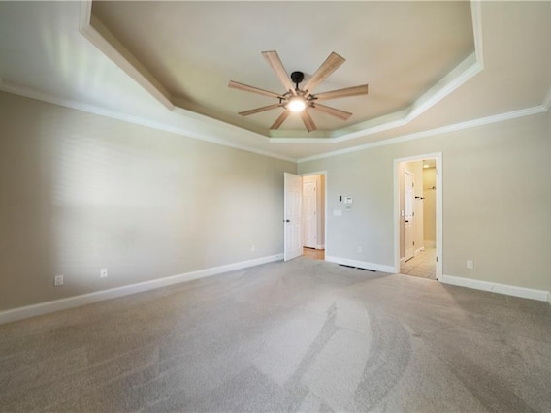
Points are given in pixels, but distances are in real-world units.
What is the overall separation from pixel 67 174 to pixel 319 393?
3.55m

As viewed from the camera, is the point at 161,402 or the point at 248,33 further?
the point at 248,33

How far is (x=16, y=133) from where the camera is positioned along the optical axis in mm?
2588

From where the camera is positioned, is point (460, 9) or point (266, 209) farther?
point (266, 209)

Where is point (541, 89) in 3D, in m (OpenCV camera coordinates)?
(3.04, -1.33, 2.33)

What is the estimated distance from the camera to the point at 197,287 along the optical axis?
3479 millimetres

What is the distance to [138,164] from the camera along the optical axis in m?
3.35

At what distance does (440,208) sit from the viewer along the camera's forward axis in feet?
11.4

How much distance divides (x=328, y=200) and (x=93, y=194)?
4.18m

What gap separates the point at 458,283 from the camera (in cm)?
328

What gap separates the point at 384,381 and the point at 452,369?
1.86ft

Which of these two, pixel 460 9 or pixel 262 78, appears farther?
pixel 262 78

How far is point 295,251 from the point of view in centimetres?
547

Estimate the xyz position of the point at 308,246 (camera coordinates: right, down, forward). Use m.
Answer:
(1.12, 1.30, 7.02)

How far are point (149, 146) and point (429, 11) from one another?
364cm

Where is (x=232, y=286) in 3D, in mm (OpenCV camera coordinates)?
(-657, 1263, 3506)

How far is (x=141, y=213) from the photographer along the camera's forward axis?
338 centimetres

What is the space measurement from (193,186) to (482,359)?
4.11 metres

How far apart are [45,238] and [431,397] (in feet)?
13.2

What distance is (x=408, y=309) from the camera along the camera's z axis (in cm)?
256

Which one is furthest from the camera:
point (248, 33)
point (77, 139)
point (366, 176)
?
point (366, 176)

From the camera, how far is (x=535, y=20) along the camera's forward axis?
148cm

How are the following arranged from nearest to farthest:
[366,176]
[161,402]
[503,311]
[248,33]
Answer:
[161,402] < [248,33] < [503,311] < [366,176]
